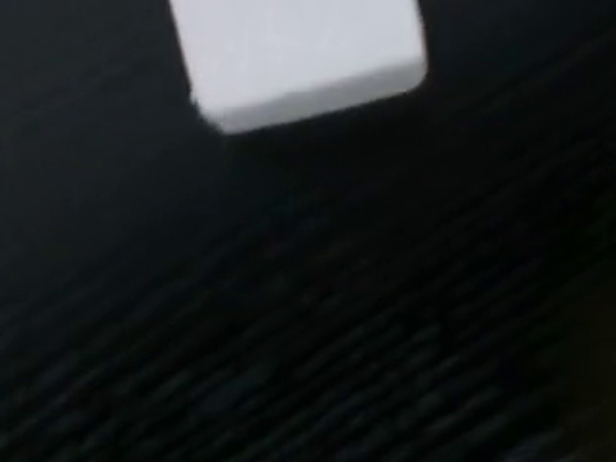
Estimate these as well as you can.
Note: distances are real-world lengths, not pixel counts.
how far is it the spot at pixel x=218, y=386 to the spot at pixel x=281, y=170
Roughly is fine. 0.04 metres
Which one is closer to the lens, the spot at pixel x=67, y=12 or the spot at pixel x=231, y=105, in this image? the spot at pixel x=231, y=105
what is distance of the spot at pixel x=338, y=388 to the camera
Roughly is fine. 0.21 metres
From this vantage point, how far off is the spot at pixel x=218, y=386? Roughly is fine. 0.21 metres
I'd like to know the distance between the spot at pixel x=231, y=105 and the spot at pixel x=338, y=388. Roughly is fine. 0.06 metres
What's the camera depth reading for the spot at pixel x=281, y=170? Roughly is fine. 0.22 metres
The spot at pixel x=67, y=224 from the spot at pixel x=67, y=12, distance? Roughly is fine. 0.04 metres
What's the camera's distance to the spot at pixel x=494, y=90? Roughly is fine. 0.22 metres
